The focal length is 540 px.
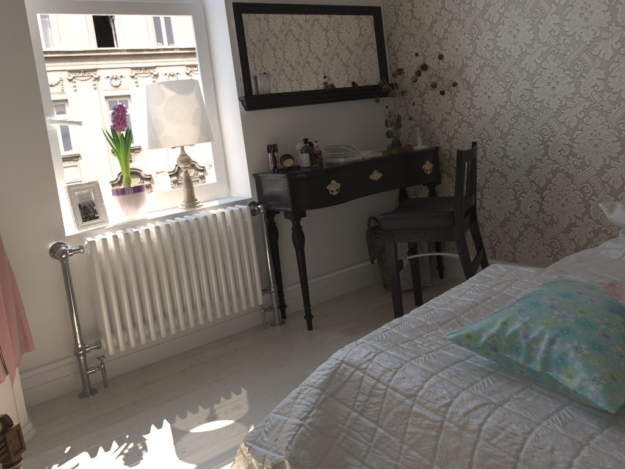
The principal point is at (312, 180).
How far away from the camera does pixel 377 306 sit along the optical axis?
118 inches

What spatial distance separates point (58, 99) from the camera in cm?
261

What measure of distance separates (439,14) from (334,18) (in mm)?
611

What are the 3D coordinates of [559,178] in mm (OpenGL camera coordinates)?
(1224, 8, -2669)

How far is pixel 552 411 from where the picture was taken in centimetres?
93

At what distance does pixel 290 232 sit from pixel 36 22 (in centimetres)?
166

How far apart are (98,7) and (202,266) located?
1.40m

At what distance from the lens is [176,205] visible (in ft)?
9.74

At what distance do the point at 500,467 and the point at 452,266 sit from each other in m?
2.48

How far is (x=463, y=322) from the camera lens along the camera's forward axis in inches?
53.1

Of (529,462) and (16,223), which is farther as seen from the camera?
(16,223)

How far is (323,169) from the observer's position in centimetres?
267

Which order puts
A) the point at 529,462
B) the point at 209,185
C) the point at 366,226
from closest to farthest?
the point at 529,462 → the point at 209,185 → the point at 366,226

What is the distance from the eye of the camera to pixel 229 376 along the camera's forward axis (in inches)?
93.2

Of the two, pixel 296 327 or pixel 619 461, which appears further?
pixel 296 327

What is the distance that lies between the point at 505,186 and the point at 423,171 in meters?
0.45

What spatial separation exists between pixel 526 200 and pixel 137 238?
1968mm

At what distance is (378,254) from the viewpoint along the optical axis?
10.3 feet

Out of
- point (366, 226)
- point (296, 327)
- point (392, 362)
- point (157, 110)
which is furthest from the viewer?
point (366, 226)

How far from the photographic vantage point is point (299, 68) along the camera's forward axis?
3.10 metres

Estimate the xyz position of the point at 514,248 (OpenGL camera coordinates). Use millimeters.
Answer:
(1107, -375, -2947)

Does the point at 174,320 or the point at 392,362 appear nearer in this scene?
the point at 392,362

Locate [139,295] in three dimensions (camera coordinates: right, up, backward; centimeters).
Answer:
(-81, -54, -251)
